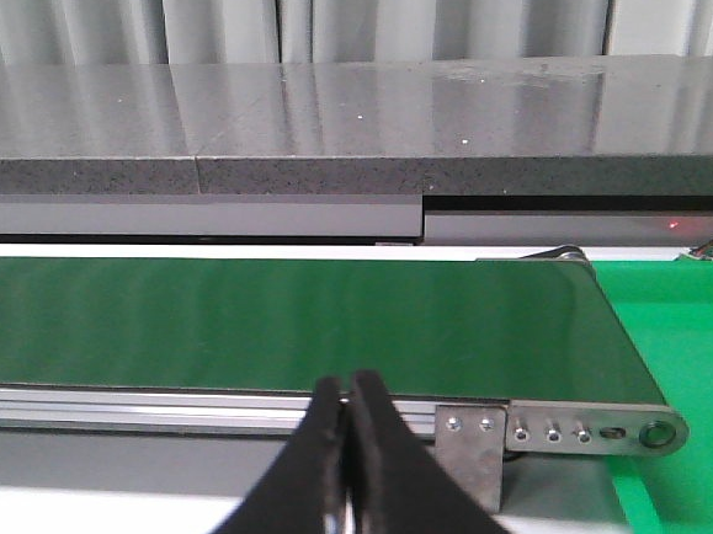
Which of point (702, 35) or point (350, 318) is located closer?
point (350, 318)

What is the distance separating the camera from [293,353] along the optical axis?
1.084ft

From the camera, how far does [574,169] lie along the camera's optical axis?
0.554 meters

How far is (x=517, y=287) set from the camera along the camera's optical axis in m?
0.391

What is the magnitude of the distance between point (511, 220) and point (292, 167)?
0.724 ft

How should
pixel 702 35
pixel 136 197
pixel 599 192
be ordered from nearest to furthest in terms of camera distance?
pixel 599 192 < pixel 136 197 < pixel 702 35

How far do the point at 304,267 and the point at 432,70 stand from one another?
670 mm

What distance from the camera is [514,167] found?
55.8cm

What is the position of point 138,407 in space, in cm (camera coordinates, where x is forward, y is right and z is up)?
(30.9, -11.1, -7.2)

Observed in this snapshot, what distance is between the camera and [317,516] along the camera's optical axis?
70 mm

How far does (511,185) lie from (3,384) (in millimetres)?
435

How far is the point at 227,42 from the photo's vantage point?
1124mm

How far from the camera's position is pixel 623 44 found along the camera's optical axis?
1.057 metres

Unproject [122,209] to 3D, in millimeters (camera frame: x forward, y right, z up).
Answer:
(620, -241, 59)

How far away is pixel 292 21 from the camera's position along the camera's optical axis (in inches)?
42.83

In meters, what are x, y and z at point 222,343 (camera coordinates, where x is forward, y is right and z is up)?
(0.341, -0.076, -0.043)

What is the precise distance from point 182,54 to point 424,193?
76.6 centimetres

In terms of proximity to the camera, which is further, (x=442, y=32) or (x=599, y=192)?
(x=442, y=32)

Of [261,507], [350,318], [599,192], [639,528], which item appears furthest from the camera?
[599,192]

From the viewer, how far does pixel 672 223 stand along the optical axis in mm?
589

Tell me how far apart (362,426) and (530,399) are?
0.222m

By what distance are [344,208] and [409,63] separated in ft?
1.861

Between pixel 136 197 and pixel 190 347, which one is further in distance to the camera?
pixel 136 197
